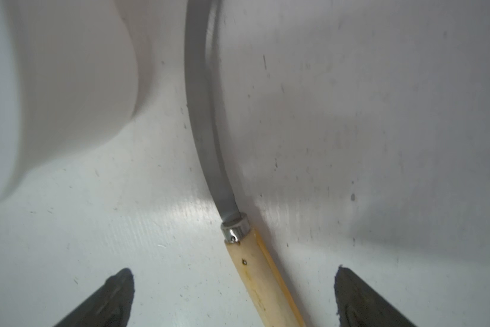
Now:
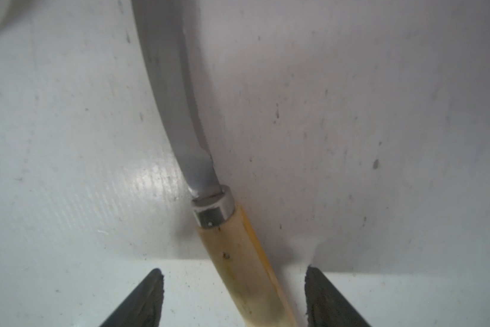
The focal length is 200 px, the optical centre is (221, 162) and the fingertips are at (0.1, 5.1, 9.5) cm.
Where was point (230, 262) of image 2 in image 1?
[247, 267]
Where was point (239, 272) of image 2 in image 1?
[254, 275]
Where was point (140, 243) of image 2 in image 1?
[186, 255]
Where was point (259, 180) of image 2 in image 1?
[268, 209]
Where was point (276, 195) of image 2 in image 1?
[281, 220]
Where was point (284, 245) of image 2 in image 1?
[291, 259]
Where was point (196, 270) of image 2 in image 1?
[226, 279]
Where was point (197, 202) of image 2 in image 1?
[224, 224]
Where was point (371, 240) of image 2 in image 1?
[362, 257]
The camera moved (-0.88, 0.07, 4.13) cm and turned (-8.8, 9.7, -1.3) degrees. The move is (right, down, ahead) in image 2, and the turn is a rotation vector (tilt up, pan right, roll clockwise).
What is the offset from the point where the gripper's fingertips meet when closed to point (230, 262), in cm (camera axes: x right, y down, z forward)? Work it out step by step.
In image 1: (247, 267)
Lens distortion: small, but non-square pixels can throw off triangulation
Estimated depth ≈ 7.8 cm
Right of the camera ≈ 0.3 cm
Down from the camera ≈ 3.6 cm
Offset = (right, down, depth) − fingertips = (0.3, 3.6, 7.8) − (0.1, 5.1, 9.5) = (0.2, -1.5, -1.7) cm
Would the fingertips close on that exact spot? no
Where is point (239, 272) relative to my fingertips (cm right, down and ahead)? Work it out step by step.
In image 1: (254, 275)
Lens distortion: small
Without the rotation = (254, 275) rotated by (8.8, -9.7, 1.3) degrees = (217, 237)
Parallax in y = 237 − 272 = -35 px
Pixels from centre = 237 − 162 = 75 px
Depth = (focal length × move down − pixels from centre × move ahead) ÷ parallax = (200 × 0.07 − 75 × 4.13) ÷ (-35) = (14 − 309.75) ÷ (-35) = -295.75 ÷ (-35) = 8.4 cm
Right of the camera ≈ 0.7 cm
Down from the camera ≈ 4.3 cm
Offset = (right, down, depth) − fingertips = (0.7, 4.3, 8.4) − (0.1, 5.1, 9.5) = (0.6, -0.8, -1.1) cm
Would the fingertips close on that exact spot? maybe
